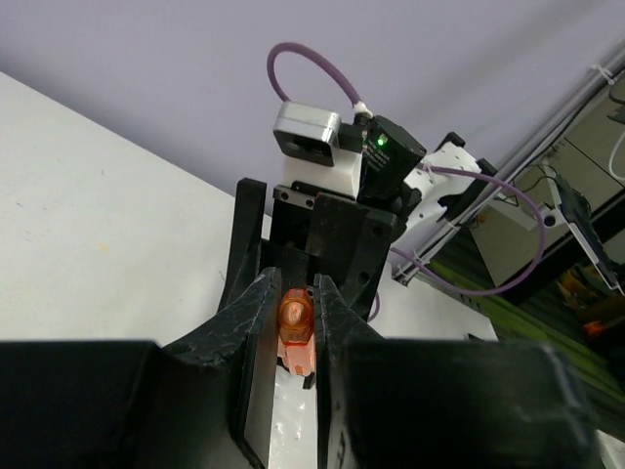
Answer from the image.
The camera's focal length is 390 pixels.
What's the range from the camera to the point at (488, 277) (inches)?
142.6 in
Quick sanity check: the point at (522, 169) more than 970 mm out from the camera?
Nope
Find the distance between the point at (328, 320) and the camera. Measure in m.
0.094 m
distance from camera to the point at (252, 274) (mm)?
282 mm
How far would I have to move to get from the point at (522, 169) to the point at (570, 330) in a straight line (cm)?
394.4 cm
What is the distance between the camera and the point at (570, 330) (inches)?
149.3 in
